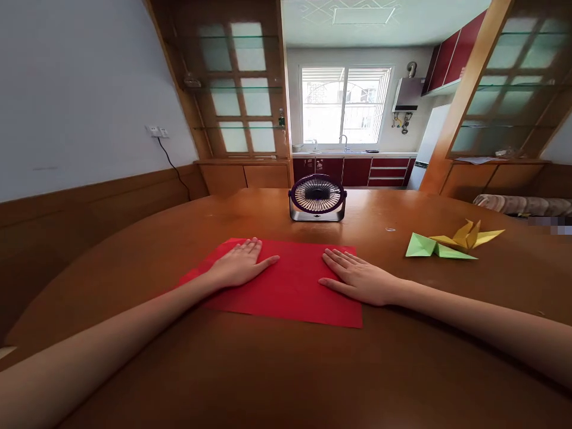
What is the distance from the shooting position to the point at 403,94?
2.776 meters

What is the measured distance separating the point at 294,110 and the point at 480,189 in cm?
239.9

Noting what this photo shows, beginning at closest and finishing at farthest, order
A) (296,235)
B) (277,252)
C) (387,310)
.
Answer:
(387,310)
(277,252)
(296,235)

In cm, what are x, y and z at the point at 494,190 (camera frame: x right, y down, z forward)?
(193.1, -30.2, 152.5)

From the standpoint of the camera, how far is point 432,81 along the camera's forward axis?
246.2 cm

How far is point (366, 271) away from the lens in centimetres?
29.5

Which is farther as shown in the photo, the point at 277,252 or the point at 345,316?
the point at 277,252

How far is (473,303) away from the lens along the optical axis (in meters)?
0.199

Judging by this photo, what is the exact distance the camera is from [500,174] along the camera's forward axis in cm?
150.5

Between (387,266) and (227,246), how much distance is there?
0.336m

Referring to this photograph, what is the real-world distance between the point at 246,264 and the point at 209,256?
0.122 metres

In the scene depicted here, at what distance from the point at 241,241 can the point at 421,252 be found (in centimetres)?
39.7

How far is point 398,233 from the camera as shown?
455 mm

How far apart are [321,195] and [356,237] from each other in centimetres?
18.7

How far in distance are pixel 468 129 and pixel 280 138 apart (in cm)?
166.4

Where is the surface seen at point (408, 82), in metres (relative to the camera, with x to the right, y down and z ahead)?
(1.814, -2.612, 2.628)

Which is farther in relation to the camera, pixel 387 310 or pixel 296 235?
pixel 296 235

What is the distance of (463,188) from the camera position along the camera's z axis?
5.076ft

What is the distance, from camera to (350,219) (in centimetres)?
56.4

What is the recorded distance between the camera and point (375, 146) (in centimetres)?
322.2

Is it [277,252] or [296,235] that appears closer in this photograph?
[277,252]

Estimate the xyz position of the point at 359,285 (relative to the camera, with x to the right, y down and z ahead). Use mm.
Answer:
(110, 141, 269)

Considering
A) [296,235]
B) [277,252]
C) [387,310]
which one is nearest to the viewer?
[387,310]
